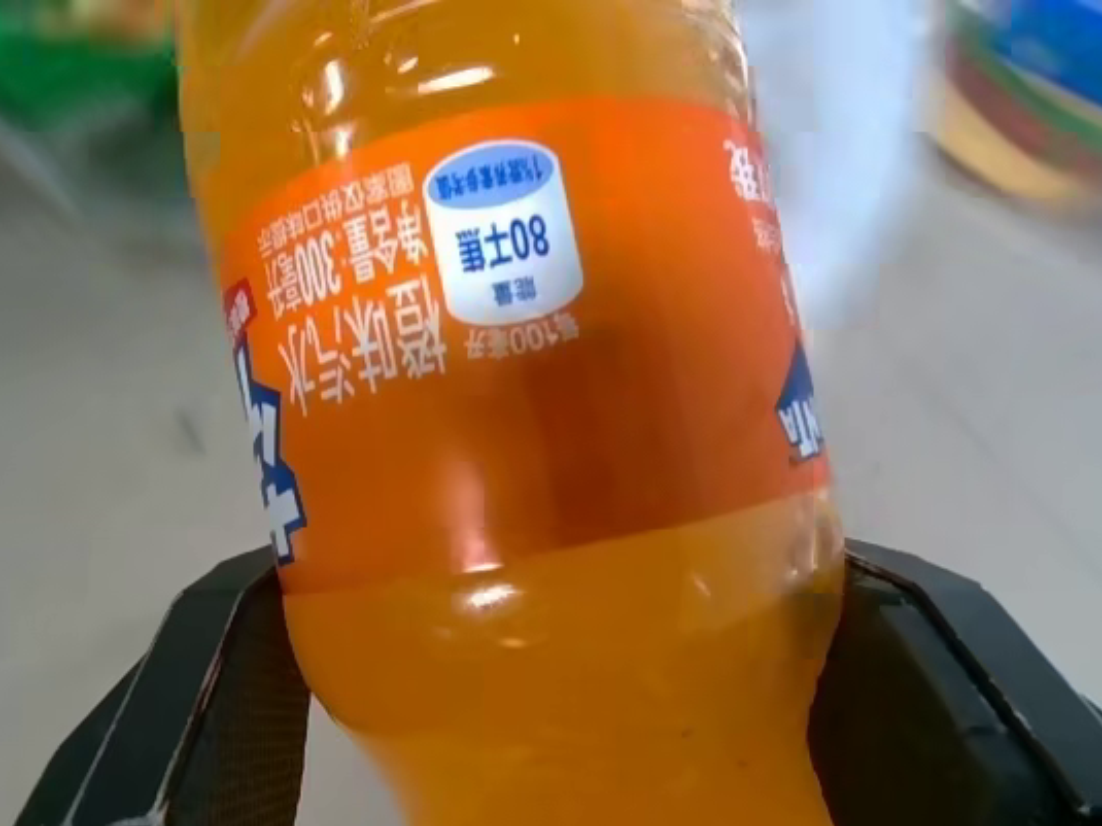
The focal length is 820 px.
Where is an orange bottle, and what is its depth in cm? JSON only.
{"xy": [491, 221], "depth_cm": 6.5}
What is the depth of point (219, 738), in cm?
6.6
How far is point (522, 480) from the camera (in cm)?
6.7
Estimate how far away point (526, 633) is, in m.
0.067
